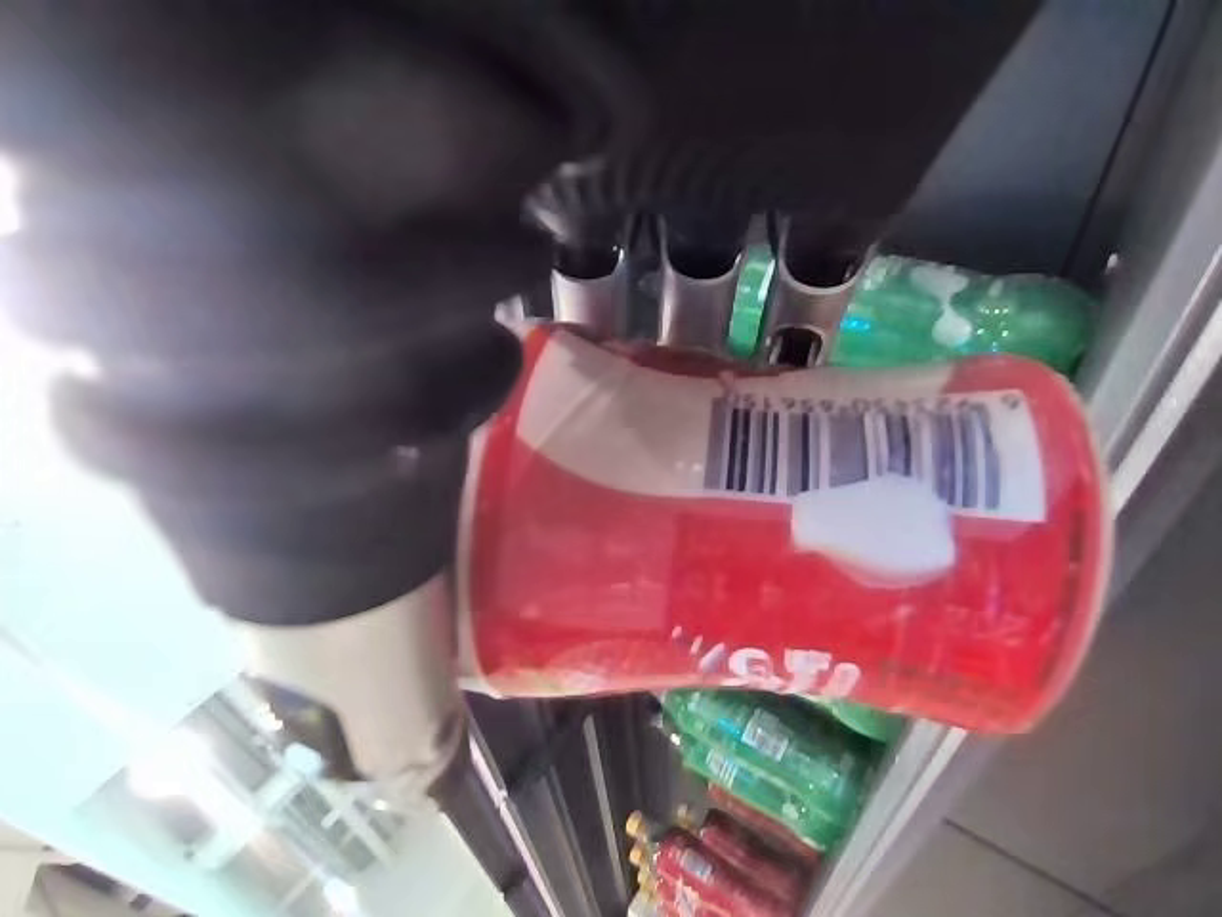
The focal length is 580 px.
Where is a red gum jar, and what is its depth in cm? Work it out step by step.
Position in the image: (762, 556)
Edges: (775, 687), (798, 371)
Apparent size = √((798 − 775)² + (687 − 371)²) = 317 px
Physical size ≈ 5.1 cm
Distance = focal length × physical size ÷ apparent size = 580 × 5.1 ÷ 317 = 9.3 cm
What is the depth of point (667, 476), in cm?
8.8
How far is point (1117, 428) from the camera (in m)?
0.171
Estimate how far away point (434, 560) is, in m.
0.068
